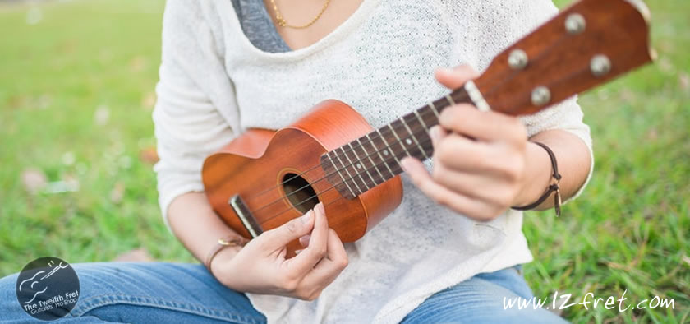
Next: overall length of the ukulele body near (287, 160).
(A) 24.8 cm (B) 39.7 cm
A
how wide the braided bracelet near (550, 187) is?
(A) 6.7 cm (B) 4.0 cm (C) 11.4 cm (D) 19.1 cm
A
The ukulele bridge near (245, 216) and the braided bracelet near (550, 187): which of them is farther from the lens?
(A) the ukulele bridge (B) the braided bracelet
A
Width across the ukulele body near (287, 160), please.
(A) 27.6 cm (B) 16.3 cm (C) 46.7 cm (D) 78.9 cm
B
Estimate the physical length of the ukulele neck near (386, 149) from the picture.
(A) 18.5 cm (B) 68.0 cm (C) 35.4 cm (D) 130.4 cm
A
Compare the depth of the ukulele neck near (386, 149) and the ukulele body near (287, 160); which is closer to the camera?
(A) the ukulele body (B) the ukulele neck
B
